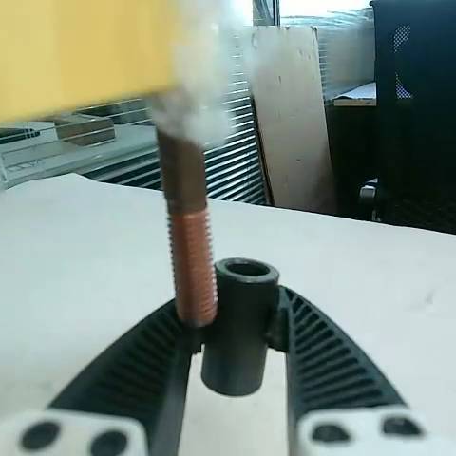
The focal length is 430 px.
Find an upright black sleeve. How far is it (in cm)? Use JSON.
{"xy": [239, 327], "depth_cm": 11.9}
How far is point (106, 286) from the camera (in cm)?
37.0
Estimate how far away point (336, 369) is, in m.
0.09
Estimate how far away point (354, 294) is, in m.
0.34
